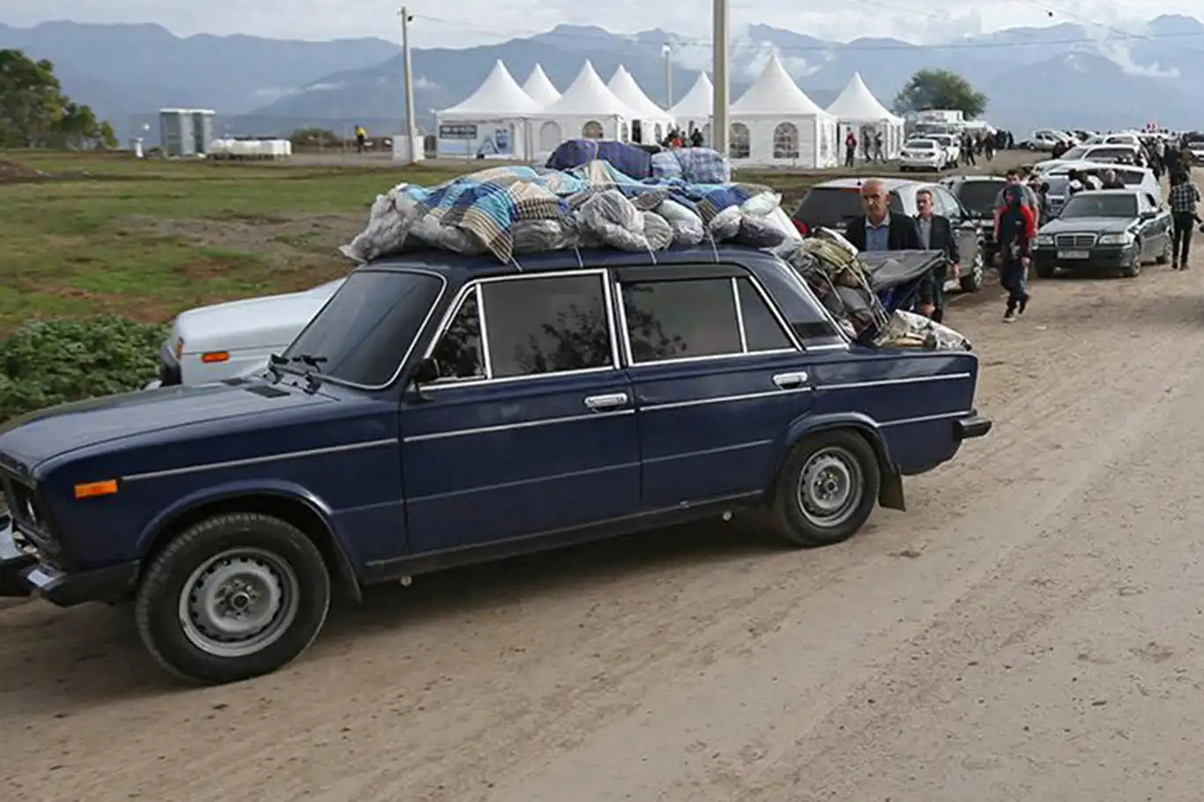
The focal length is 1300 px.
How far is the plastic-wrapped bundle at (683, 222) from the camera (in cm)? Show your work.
Endpoints: (668, 199), (696, 245)
Actual size ≈ 27.9 cm
Apparent size = sqrt((696 - 668)^2 + (245 - 199)^2) = 54 px
Depth = focal length * actual size / apparent size = 1300 * 27.9 / 54 = 671.7 cm
